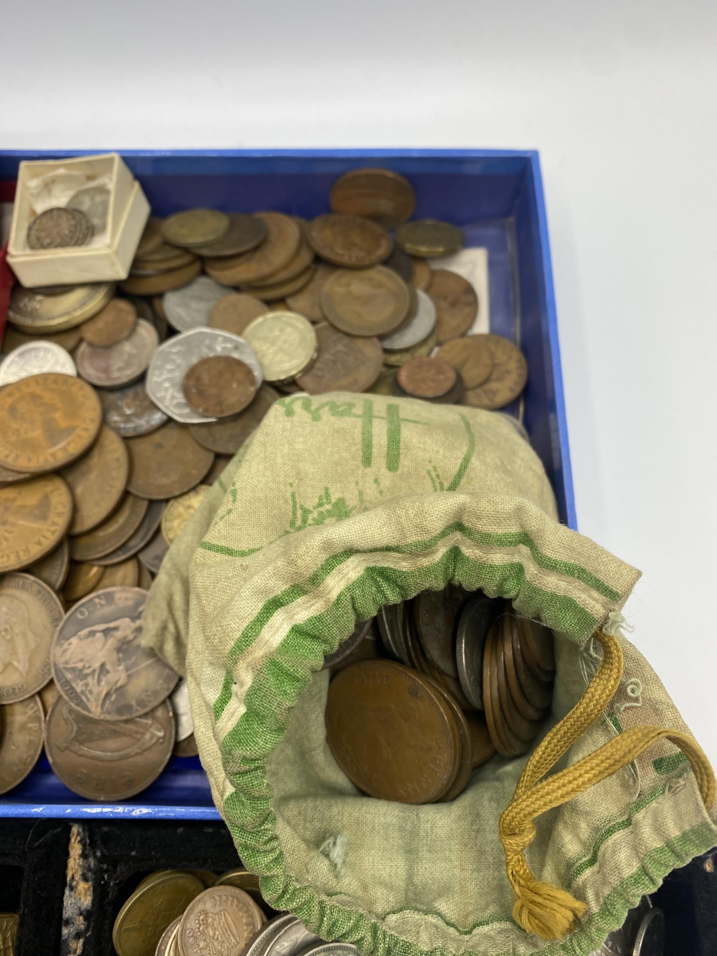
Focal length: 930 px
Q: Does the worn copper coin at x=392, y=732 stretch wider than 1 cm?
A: Yes.
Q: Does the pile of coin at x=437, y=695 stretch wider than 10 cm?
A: No.
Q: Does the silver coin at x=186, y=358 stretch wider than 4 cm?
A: No.
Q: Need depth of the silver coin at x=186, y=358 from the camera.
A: 24.9 cm.
